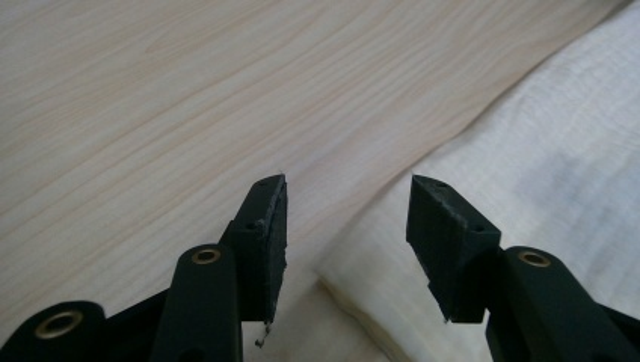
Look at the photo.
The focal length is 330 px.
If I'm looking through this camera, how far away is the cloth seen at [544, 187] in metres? 0.156 metres
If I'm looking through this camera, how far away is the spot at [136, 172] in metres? 0.160 metres
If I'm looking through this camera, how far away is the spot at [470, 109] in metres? 0.178 metres
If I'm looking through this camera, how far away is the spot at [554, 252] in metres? 0.141 metres
